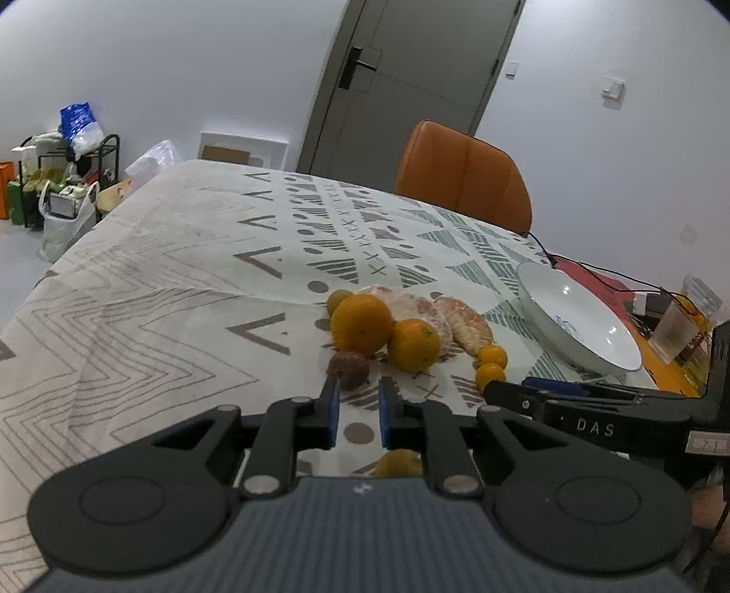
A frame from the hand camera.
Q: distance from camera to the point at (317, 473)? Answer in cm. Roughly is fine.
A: approx. 16 centimeters
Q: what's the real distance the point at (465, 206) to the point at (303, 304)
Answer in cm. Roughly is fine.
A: approx. 80 centimeters
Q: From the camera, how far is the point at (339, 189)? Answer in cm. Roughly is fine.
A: approx. 53 centimeters
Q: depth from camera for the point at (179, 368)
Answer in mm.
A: approx. 178 millimeters
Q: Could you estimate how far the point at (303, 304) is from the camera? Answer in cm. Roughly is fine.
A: approx. 27 centimeters
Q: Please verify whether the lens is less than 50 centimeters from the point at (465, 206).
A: nope
